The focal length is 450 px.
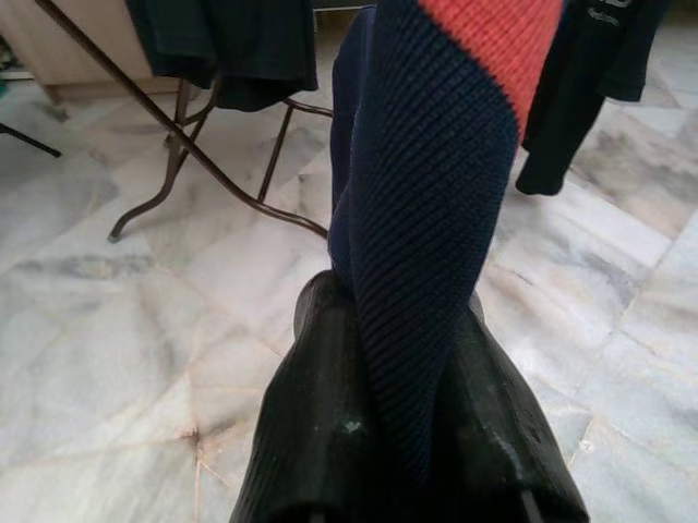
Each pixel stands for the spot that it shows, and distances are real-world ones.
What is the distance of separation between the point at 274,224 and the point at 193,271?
22.1 cm

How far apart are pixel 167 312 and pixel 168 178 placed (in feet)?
0.97

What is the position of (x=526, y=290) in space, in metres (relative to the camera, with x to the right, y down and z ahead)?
(0.366, 0.063, 0.927)

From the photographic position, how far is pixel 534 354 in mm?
839

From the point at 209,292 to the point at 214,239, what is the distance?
16.3 cm

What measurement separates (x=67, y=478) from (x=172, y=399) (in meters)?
0.21

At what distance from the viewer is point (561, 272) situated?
946 mm

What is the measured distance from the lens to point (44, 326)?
0.95 metres

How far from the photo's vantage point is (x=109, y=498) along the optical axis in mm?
730

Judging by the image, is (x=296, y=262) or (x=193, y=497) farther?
(x=296, y=262)

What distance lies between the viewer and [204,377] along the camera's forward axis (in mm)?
849

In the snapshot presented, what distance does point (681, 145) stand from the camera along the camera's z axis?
1.16m

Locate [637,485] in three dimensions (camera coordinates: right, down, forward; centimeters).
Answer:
(45.0, 35.7, 69.1)

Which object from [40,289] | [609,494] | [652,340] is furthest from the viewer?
[40,289]

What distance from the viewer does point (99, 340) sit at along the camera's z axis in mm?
917

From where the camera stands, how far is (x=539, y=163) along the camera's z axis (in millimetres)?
907

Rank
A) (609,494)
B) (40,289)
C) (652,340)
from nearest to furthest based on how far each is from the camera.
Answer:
(609,494) < (652,340) < (40,289)

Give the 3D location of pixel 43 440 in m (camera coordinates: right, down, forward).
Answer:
(-0.571, 0.331, 0.800)

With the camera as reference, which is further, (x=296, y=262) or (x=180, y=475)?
(x=296, y=262)

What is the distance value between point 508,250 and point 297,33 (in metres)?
0.70

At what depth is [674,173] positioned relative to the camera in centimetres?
109.5

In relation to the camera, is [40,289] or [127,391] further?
[40,289]

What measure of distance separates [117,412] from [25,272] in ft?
1.63
